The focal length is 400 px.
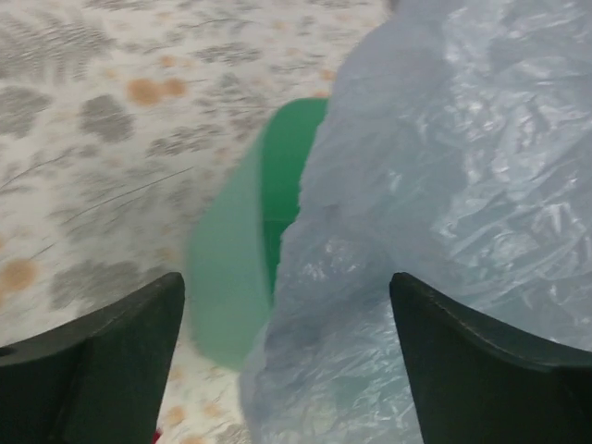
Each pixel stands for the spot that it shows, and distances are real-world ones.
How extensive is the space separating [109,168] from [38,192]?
0.244 feet

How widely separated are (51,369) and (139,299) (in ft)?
0.149

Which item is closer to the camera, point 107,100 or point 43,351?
point 43,351

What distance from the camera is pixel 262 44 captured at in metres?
0.588

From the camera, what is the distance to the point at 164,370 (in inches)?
4.89

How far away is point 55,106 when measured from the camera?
435mm

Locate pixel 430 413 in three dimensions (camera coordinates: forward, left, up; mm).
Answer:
(109, -37, -53)

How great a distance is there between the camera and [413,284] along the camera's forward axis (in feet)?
0.425

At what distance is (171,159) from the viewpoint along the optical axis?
48.0cm

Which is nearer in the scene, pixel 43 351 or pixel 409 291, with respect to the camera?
pixel 43 351

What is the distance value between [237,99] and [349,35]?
0.264 meters

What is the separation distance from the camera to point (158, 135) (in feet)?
1.577

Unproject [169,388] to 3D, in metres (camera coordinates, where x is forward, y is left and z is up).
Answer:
(0.415, 0.133, -0.175)

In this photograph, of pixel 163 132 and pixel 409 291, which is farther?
pixel 163 132

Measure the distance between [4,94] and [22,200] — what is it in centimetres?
11.7

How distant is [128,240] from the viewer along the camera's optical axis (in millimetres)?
435

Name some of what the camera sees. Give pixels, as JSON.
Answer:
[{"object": "green wall", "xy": [238, 249]}]

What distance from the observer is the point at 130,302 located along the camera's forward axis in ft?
0.355
